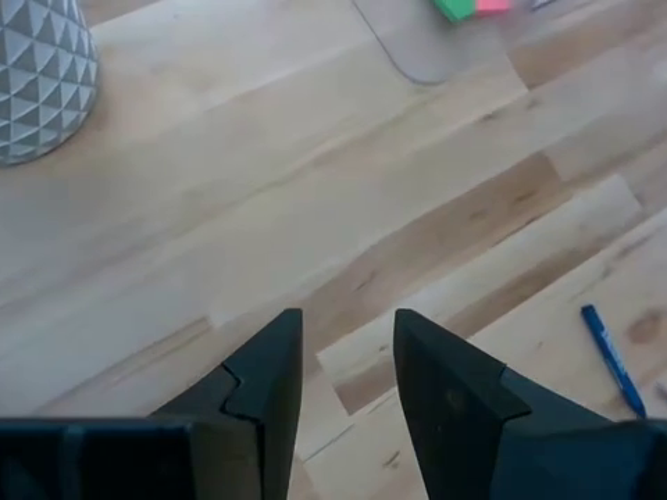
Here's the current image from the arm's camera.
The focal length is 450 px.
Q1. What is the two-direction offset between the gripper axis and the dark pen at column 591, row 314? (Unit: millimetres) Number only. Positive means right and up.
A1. 189, -96

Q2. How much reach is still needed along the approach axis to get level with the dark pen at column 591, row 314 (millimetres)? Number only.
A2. 192

